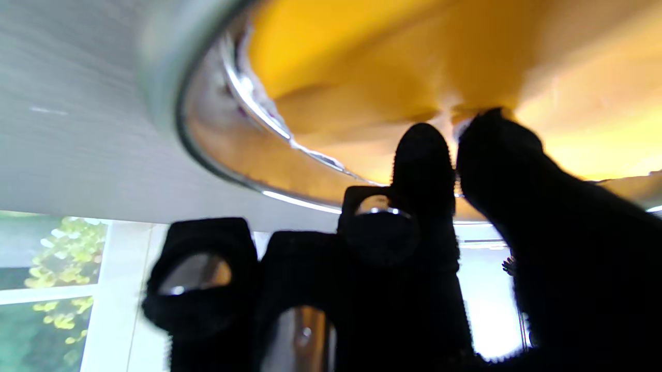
distance camera to the surface at (x=42, y=233): 27.7 cm
true distance the surface at (x=168, y=173) to the surface at (x=42, y=233): 24.8 cm
camera depth of the surface at (x=35, y=251): 27.2 cm
